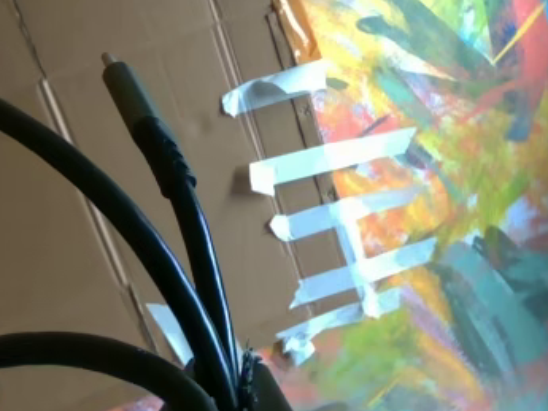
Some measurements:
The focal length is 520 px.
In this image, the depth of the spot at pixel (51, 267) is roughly 34.3 in.
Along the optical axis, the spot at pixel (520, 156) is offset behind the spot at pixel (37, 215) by 9.4 in.
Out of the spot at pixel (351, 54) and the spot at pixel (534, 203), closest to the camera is the spot at pixel (351, 54).
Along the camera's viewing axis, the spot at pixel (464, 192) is 42.0 in out.
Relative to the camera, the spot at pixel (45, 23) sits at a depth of 31.4 in.
